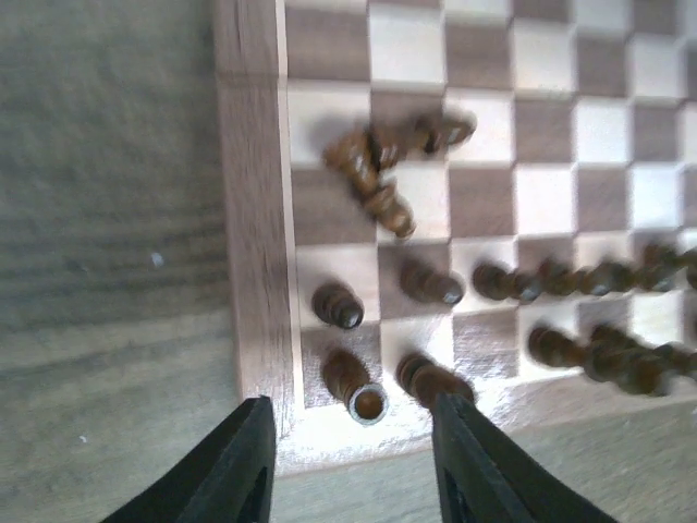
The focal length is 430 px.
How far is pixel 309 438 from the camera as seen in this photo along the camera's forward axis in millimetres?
159

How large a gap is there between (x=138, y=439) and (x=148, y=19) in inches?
6.40

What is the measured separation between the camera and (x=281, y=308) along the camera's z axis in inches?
6.05

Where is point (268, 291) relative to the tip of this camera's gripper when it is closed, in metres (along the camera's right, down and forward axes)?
(-0.031, -0.025, 0.057)

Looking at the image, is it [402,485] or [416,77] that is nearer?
[416,77]

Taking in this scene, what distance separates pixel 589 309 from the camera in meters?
0.190

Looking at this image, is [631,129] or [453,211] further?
[631,129]

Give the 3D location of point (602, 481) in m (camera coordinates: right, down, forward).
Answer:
(0.135, 0.116, 0.227)

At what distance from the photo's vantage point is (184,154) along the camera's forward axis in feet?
0.546

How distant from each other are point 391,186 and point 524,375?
0.101m

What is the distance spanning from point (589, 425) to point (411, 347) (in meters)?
0.128

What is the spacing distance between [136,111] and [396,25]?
0.342 feet

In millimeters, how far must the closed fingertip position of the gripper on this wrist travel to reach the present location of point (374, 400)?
41

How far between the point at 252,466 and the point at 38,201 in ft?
0.450

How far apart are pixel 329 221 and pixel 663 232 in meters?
0.161

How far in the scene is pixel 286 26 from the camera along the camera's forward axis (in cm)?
15.0

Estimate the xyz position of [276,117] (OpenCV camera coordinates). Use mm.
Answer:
(-27, -52, 150)

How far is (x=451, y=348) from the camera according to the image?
173 millimetres

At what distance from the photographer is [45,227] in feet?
0.508

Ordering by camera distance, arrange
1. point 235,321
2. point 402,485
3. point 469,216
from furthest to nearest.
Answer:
1. point 402,485
2. point 469,216
3. point 235,321

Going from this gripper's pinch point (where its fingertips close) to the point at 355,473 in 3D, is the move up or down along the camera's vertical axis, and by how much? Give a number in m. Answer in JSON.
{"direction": "down", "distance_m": 0.058}

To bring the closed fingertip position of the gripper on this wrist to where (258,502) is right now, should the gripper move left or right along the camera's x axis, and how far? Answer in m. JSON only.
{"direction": "left", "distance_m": 0.019}

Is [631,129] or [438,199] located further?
[631,129]

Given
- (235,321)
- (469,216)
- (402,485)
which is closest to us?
(235,321)

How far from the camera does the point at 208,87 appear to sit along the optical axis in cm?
16.8

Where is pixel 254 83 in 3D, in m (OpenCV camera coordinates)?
(-0.034, -0.063, 0.148)

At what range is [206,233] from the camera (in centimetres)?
17.0
